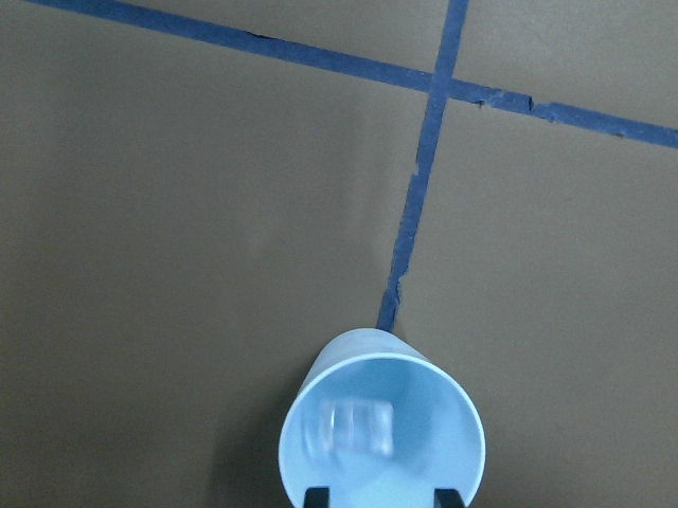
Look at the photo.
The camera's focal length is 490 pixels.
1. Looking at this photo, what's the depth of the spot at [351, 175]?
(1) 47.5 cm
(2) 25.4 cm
2
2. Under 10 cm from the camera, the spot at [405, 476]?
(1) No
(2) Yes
1
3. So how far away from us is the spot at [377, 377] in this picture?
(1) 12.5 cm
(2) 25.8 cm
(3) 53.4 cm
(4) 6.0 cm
2
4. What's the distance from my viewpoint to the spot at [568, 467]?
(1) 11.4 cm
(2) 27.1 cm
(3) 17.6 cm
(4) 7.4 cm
2
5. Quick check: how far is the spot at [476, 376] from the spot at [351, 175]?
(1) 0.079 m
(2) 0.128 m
2
